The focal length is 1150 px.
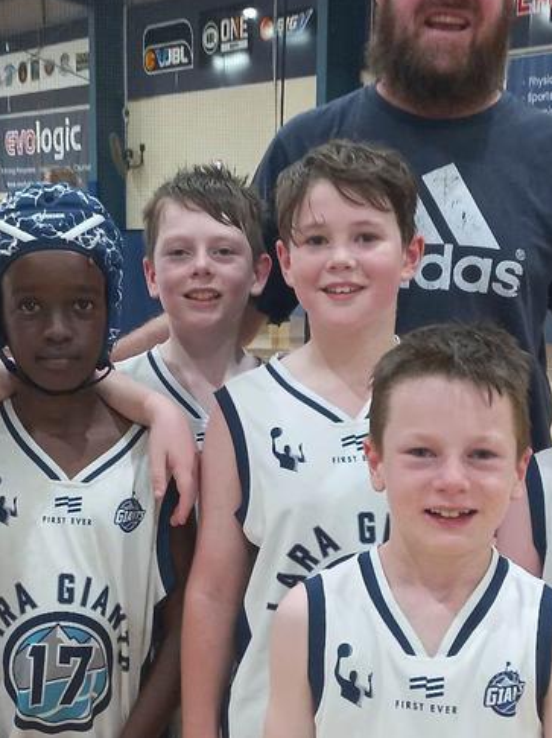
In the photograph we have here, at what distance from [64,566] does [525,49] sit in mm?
10676

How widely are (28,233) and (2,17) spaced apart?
17576 mm

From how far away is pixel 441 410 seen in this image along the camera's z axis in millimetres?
1378

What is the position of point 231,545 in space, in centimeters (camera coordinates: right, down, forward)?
(-6, 26, 167)

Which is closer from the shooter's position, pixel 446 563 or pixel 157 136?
pixel 446 563

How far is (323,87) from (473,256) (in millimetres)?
11120

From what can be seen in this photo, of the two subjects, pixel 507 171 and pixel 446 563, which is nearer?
pixel 446 563

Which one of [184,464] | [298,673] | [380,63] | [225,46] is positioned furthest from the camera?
[225,46]

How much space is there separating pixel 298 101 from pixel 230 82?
1325 mm

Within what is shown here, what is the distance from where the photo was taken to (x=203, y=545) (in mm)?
1684

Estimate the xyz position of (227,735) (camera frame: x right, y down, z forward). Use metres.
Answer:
(-0.07, 0.54, 1.67)

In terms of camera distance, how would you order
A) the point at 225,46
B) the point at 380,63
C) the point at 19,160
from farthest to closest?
the point at 19,160 > the point at 225,46 > the point at 380,63

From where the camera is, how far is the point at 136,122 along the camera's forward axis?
52.5 feet

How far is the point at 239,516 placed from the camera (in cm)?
166

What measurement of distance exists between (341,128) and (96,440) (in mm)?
714

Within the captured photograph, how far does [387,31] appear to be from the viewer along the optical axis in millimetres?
2006

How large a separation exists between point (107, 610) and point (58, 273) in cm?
51

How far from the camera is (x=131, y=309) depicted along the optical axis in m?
13.7

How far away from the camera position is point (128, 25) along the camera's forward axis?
1588 cm

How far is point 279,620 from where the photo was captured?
1.40 m

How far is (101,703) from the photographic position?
1.72 meters

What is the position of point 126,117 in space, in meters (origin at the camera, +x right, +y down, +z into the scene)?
(-2.06, -3.45, 16.08)
